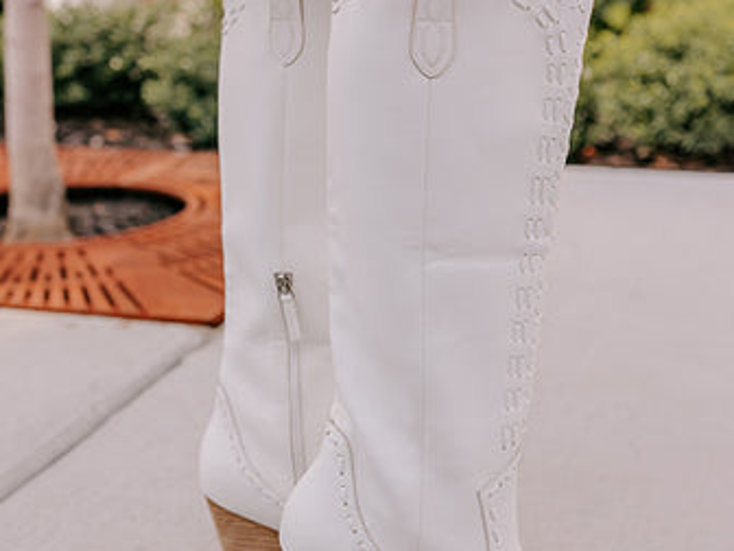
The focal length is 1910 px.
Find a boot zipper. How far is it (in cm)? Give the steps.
Pixel: (293, 370)
Opposite edges: (285, 272), (298, 479)
Span in pixels = √((298 - 285)² + (479 - 272)²) = 207 px
True span ≈ 12.1 cm
Distance = focal length · true span / span in pixels = 1910 · 12.1 / 207 = 111.6 cm
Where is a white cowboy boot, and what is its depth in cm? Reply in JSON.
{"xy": [446, 326], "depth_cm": 99.6}
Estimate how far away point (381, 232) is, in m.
0.99
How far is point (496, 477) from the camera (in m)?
1.03
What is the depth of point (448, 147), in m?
0.97
